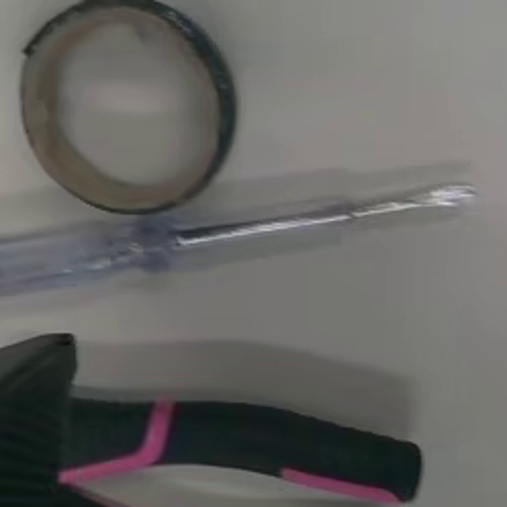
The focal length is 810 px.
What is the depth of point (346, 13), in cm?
14.9
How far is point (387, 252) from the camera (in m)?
0.166
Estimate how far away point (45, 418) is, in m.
0.088
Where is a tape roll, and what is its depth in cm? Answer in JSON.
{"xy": [107, 193], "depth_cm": 16.3}
